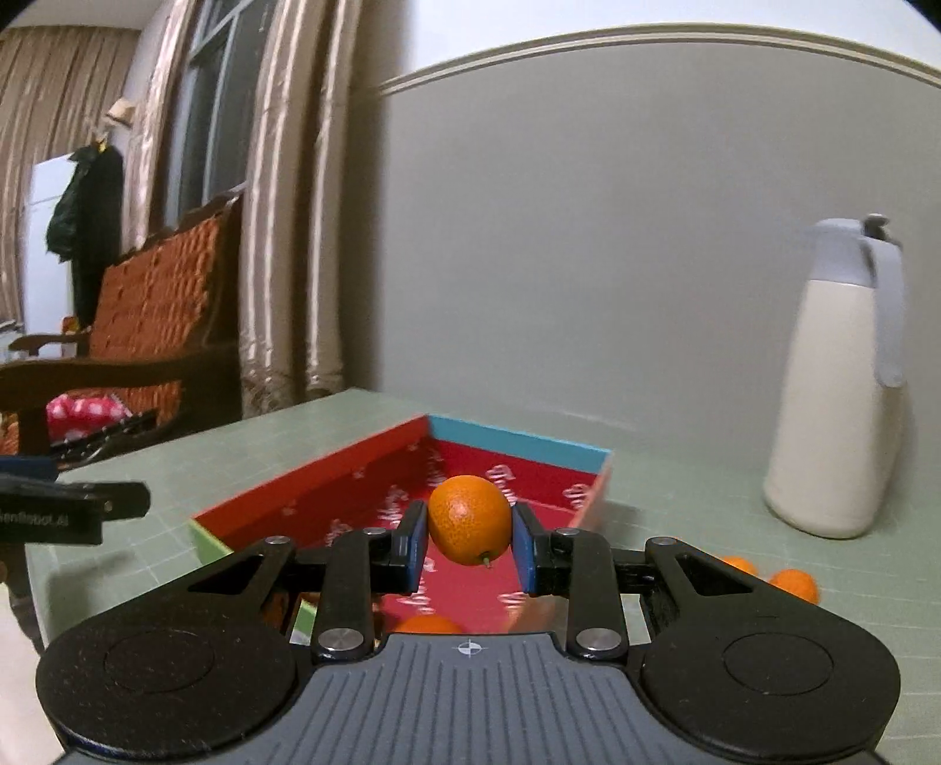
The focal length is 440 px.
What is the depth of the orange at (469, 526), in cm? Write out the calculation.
Physical size: about 2.7 cm
Edge pixels: (469, 475), (469, 565)
Size in the image = 565 - 475 = 90 px
Distance from the camera = focal length * physical size / size in the image = 440 * 2.7 / 90 = 13.2 cm
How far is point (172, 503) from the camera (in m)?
0.31
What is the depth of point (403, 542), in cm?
9.8
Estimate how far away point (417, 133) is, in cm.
60.9
